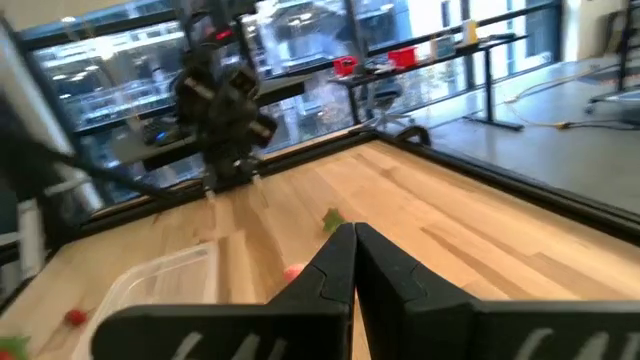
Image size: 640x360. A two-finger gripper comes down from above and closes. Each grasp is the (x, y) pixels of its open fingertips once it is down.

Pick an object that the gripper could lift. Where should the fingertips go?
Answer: [[59, 331], [94, 309]]

